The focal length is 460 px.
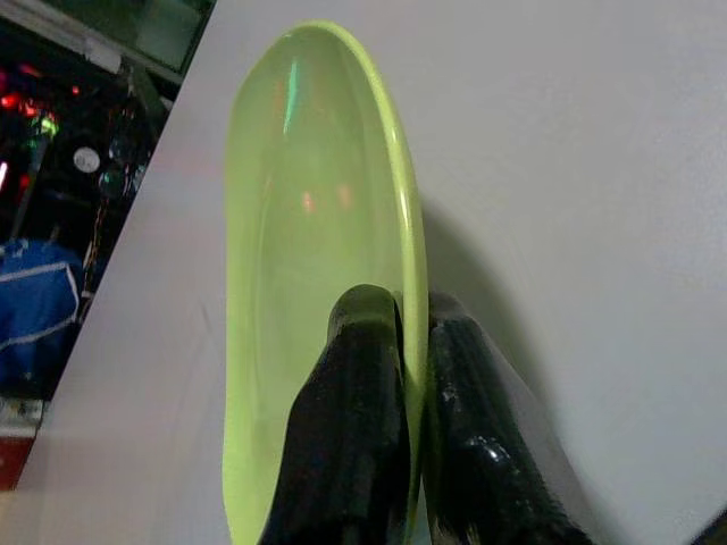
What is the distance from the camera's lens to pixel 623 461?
0.10 metres

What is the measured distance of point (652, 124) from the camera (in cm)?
11.5

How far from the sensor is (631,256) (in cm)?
11.0

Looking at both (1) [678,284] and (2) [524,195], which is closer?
(1) [678,284]

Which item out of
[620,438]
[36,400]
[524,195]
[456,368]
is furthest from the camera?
[36,400]

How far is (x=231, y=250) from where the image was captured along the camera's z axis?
23.2 cm

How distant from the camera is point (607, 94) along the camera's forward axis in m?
0.13

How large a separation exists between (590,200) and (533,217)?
1.6cm

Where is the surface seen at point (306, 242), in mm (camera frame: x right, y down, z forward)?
(-23, -10, 184)

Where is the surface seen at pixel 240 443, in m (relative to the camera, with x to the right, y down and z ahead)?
(-0.057, 0.082, 0.212)

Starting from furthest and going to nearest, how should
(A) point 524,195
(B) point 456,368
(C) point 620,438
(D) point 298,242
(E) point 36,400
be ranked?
(E) point 36,400 → (D) point 298,242 → (A) point 524,195 → (C) point 620,438 → (B) point 456,368

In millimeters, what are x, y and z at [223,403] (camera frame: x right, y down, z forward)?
(-80, 78, 261)

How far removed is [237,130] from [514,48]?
0.366 feet

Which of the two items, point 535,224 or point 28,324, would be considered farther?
point 28,324

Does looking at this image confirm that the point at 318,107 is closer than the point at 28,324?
Yes

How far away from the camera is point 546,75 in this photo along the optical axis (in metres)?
0.14

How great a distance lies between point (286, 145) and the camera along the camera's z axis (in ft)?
0.59

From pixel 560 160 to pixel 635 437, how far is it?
7.5cm

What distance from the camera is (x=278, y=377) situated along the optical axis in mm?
203

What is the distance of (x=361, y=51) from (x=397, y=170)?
0.04 meters

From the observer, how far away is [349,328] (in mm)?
75

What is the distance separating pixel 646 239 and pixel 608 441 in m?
0.05

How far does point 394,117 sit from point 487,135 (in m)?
0.09
